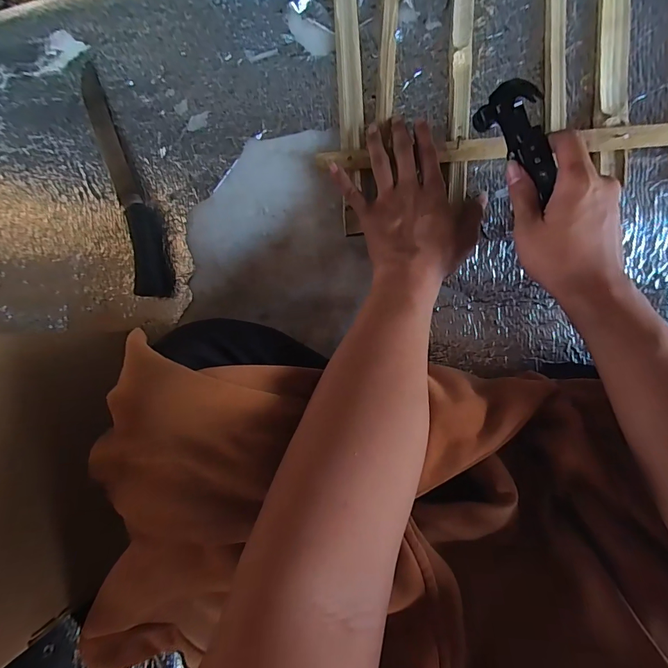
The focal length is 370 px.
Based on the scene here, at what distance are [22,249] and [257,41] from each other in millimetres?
378

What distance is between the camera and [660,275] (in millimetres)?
369

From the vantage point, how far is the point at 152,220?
436 mm

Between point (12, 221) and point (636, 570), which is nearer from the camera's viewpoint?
point (636, 570)

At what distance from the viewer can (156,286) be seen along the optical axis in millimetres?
430

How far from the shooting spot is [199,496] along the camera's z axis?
0.771 ft

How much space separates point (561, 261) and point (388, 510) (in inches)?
8.76

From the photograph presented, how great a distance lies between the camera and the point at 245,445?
0.231m

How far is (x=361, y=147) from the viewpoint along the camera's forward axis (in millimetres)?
391

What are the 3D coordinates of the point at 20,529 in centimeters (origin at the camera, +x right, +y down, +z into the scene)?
(-28.6, 17.9, 34.1)

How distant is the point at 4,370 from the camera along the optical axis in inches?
14.45

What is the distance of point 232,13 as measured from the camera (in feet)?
1.370

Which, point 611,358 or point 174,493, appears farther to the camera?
point 611,358

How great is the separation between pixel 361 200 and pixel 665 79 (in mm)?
308

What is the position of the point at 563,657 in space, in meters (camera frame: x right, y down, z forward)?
(0.143, 0.202, 0.233)

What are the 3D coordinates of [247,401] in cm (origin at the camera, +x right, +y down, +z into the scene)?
(-5.4, 4.2, 23.4)

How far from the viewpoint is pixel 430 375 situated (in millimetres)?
295

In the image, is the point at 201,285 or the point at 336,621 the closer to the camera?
the point at 336,621

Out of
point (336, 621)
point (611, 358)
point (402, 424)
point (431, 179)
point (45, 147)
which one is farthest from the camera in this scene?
point (45, 147)

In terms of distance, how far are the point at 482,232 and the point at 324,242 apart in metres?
0.166

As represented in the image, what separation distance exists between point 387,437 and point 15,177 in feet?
1.847

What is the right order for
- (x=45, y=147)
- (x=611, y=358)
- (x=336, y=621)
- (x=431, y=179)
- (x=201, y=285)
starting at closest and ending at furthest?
(x=336, y=621)
(x=611, y=358)
(x=431, y=179)
(x=201, y=285)
(x=45, y=147)

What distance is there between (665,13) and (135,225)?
0.578m
